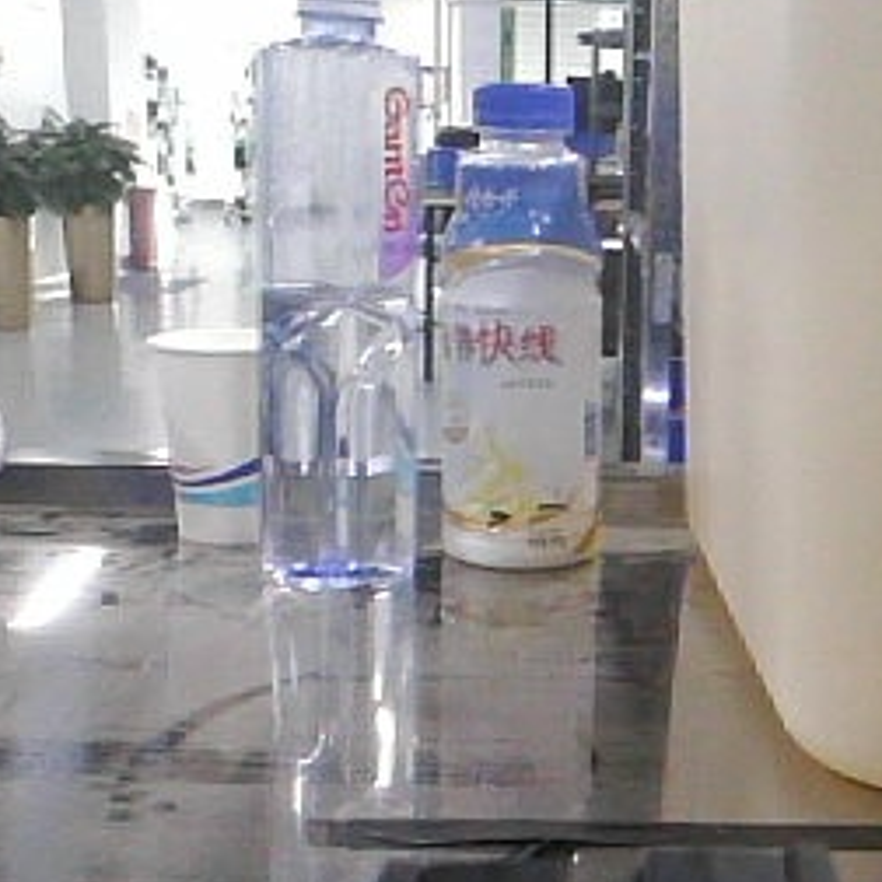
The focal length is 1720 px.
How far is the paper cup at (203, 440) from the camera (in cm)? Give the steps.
Actual size: about 8.5 cm
Opposite edges: (203, 330), (203, 540)
Apparent size = 540 - 330 = 210 px
Depth = focal length * actual size / apparent size = 1720 * 8.5 / 210 = 69.6 cm
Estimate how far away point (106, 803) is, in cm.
44.0
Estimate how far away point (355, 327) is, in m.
0.61
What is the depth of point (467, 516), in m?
0.67
